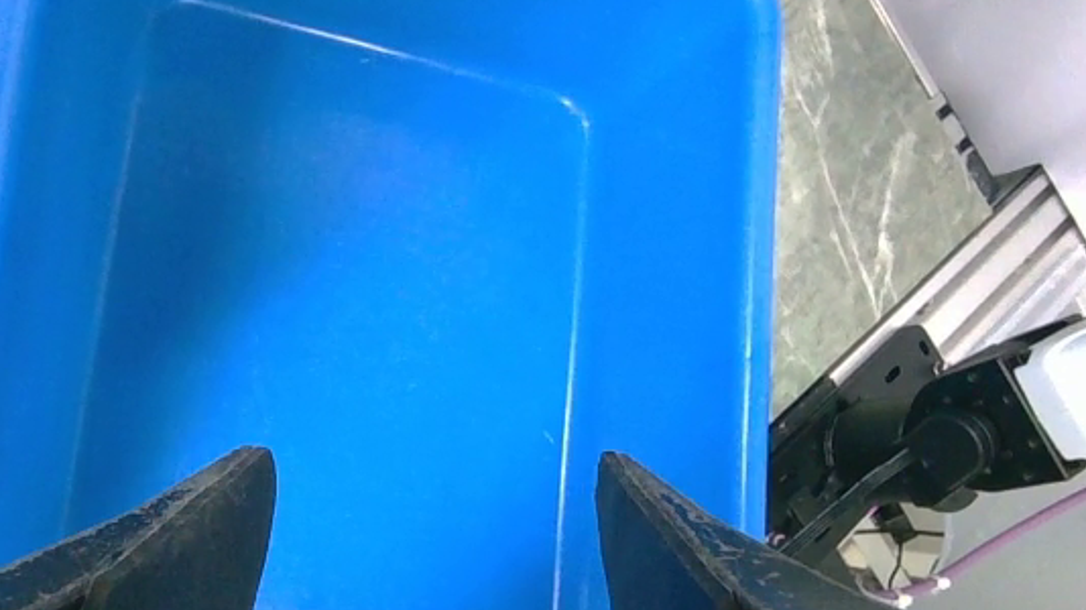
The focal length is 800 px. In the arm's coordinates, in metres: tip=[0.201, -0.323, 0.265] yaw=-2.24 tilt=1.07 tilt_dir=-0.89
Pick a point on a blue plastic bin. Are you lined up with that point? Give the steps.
Blue plastic bin: pixel (375, 179)
Going straight down, the gripper lands at: (282, 490)
Gap right in the picture ≈ 0.040 m
Gap up in the picture ≈ 0.160 m
Picture right, in the arm's axes = (cos(yaw), sin(yaw)) = (cos(-2.24), sin(-2.24)) = (-0.620, -0.784)
Picture up, in the arm's axes = (-sin(yaw), cos(yaw)) = (0.784, -0.620)
Move = gap right × picture right + gap up × picture up = 0.040 × (-0.620, -0.784) + 0.160 × (0.784, -0.620) = (0.101, -0.131) m
Target = tip + move = (0.201, -0.323) + (0.101, -0.131) = (0.302, -0.454) m
Length of the move = √(0.101² + (-0.131)²) = 0.165 m
Lined up (within 0.02 m)? 0.165 ≥ 0.02, so no
